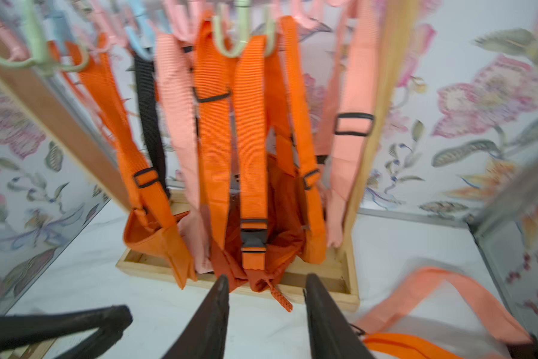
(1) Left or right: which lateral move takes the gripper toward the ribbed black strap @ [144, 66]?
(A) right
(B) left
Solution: B
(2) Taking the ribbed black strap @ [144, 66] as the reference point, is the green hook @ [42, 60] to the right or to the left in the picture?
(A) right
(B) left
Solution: B
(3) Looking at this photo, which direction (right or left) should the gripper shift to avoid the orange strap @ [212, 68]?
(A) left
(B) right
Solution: B
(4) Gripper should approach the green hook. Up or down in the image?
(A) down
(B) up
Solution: B
